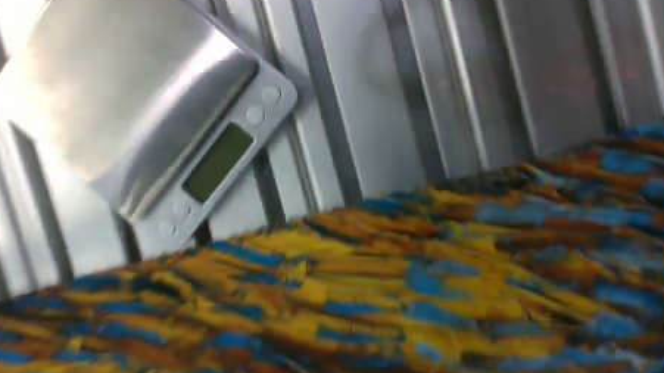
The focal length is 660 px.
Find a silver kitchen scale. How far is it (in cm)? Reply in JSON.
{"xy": [136, 87], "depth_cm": 28.8}
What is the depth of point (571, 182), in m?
0.293
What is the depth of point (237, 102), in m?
0.291
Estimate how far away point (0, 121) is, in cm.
30.4
